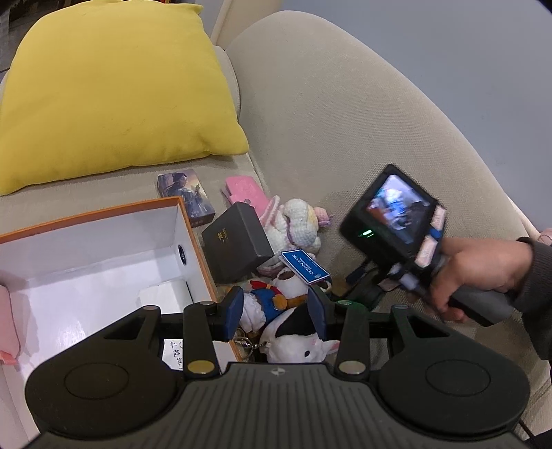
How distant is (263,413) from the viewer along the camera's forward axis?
0.148 feet

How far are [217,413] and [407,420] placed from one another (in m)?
0.04

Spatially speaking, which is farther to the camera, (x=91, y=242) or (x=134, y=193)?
(x=134, y=193)

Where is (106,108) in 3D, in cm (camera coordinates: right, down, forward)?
(-22.3, -16.0, 24.7)

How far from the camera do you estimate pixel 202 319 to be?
0.288ft

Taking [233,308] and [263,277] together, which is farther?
[263,277]

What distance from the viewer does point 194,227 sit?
328mm

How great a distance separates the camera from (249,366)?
0.06 meters

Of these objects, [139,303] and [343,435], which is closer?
[343,435]

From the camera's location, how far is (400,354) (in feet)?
0.20

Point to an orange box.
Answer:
[193,241]

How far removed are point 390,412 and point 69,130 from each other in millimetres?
384

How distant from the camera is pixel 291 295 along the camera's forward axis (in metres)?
0.28

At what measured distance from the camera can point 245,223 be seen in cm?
28.4

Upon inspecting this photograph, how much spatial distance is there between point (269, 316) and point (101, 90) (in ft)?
1.17

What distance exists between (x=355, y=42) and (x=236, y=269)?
0.39m

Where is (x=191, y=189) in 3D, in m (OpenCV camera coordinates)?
(-0.120, -0.059, 0.338)

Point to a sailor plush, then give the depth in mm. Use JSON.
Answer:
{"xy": [265, 300], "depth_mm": 271}

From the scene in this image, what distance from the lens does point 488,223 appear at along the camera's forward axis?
0.22 metres
